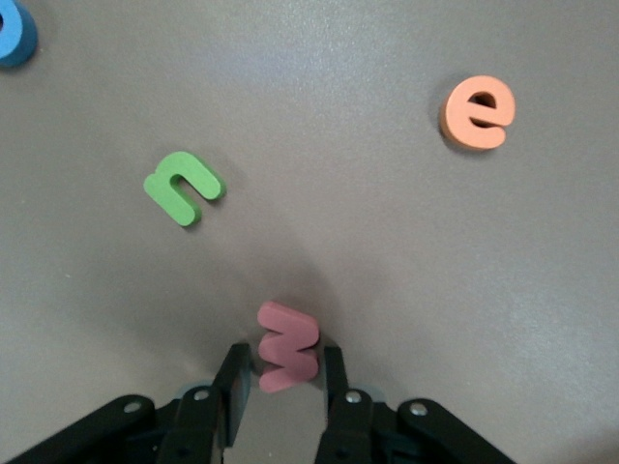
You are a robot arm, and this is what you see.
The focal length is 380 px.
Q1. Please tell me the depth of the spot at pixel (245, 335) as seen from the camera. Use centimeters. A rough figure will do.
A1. 16 centimeters

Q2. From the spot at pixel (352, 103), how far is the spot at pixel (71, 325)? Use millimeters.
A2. 149 millimeters

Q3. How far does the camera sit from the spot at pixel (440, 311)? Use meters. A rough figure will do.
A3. 0.15 meters

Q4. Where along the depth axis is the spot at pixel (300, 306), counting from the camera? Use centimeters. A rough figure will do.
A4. 15 centimeters

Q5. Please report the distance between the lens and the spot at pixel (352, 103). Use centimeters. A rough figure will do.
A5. 15 centimeters

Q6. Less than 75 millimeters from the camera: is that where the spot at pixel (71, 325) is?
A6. no

